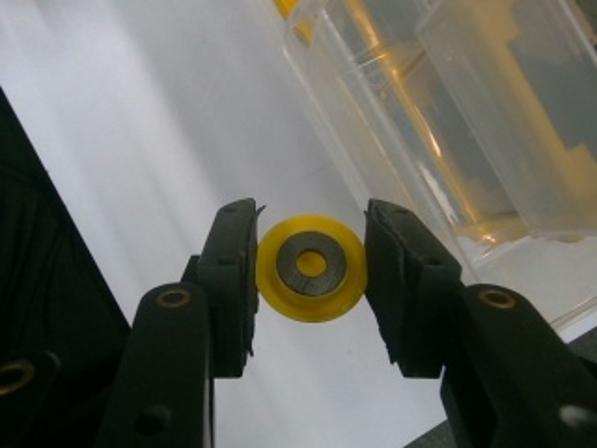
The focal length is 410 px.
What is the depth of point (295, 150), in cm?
40.9
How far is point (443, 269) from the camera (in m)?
0.07
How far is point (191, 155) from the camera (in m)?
0.40
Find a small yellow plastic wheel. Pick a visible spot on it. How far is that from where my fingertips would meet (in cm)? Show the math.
Where the fingertips would meet: at (311, 247), depth ≈ 11.2 cm
Small yellow plastic wheel: at (310, 273), depth ≈ 8.9 cm
Forward = object depth - fingertip depth = 8.9 - 11.2 = -2.3 cm
Right of the fingertips ≈ -0.2 cm
Down from the fingertips ≈ 0.4 cm
Total distance = √(forward² + right² + down²) = √((-2.3)² + (-0.2)² + 0.4²) = 2.3 cm
